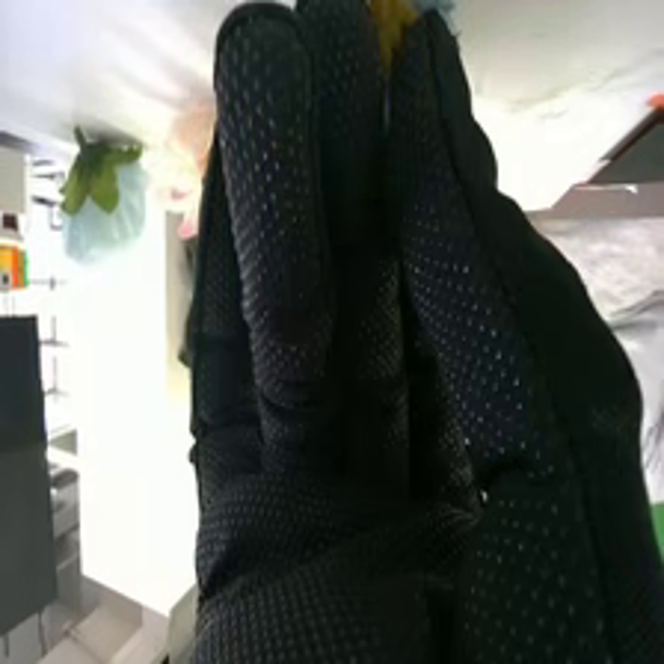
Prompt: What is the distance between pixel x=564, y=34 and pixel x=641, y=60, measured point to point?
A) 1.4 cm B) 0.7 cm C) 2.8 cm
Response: C

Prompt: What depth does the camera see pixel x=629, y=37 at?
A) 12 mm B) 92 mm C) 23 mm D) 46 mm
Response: B

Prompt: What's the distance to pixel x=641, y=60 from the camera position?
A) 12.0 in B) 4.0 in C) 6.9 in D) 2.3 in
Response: B

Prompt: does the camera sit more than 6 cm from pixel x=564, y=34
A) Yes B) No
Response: A

